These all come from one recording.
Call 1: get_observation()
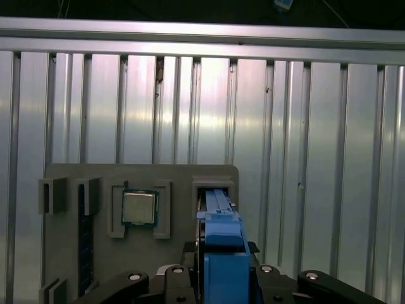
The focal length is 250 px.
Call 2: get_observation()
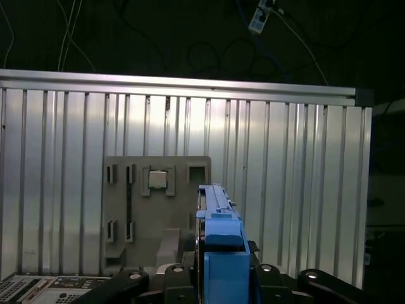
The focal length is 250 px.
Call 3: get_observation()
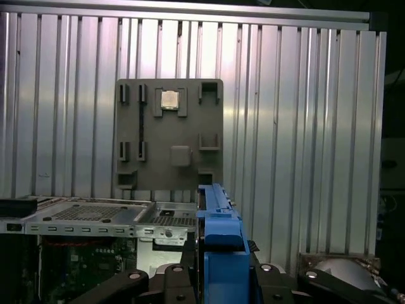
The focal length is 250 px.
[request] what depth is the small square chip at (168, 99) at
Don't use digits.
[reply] forty-eight centimetres
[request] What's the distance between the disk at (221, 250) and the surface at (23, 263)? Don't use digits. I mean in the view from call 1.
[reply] twenty-seven centimetres
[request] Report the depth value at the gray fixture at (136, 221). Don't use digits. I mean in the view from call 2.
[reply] forty-nine centimetres
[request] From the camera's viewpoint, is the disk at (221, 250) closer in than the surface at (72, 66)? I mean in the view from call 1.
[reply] yes
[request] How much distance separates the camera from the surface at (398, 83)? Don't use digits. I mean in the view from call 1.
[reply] twenty-seven centimetres
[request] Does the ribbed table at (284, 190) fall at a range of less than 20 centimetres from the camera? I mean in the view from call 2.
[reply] no
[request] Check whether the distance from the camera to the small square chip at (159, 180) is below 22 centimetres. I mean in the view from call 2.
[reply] no
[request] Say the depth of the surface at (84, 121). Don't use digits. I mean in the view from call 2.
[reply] forty-nine centimetres
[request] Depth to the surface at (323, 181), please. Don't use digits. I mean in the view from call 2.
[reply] fifty-one centimetres
